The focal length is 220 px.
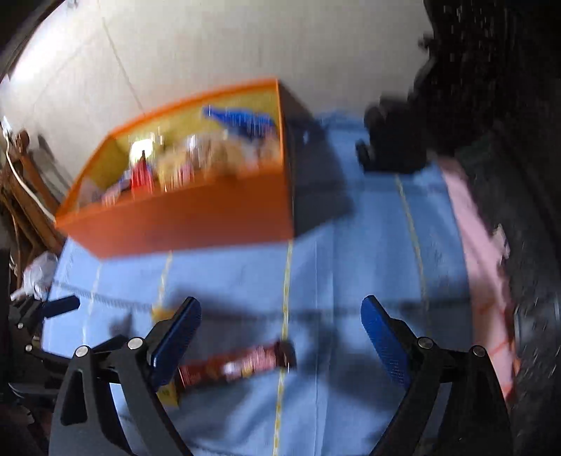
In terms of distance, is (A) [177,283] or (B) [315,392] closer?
(B) [315,392]

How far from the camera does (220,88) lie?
0.879 feet

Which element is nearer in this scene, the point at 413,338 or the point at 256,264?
the point at 413,338

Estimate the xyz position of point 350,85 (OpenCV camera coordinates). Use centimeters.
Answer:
(10.3, -23.0, 25.2)

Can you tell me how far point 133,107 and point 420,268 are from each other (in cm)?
52.3

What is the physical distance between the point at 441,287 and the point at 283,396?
8.10 inches

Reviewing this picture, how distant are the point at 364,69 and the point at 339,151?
0.145 meters

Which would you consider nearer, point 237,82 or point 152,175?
point 152,175

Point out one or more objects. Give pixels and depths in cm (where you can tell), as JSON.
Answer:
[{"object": "red bar", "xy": [238, 365], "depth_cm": 17.6}, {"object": "pink cloth", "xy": [477, 253]}]

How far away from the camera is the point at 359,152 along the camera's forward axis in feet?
0.918

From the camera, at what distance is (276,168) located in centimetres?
14.8

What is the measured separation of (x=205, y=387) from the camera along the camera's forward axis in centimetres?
17.3

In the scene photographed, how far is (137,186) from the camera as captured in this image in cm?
18.4

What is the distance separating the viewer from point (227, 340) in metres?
0.200

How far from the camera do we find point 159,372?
61mm

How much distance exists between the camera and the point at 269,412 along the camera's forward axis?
0.509 ft

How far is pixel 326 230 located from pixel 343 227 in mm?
21

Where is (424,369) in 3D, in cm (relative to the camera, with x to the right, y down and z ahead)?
(5.0, 4.6, 5.2)
